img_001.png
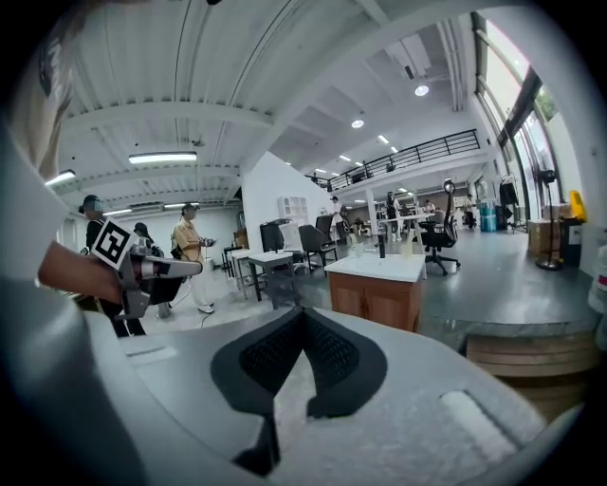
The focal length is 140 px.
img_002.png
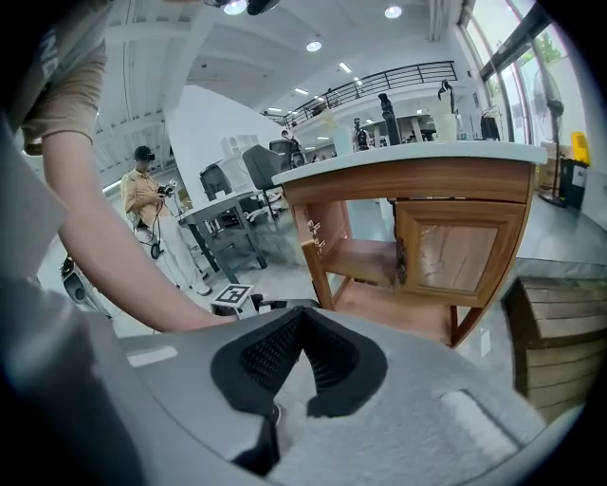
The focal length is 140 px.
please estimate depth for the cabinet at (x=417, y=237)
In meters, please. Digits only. 0.26
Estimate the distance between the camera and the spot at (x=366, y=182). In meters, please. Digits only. 0.27
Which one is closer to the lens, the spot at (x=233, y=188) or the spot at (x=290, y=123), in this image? spot at (x=233, y=188)
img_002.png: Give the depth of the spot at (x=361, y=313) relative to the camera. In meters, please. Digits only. 0.61
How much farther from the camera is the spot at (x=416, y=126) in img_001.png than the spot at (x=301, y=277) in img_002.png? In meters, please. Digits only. 2.88
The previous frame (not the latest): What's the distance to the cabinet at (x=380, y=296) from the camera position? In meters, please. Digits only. 0.73
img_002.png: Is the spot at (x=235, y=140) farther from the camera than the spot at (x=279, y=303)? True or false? true
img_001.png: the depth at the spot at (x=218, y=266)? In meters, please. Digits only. 5.19
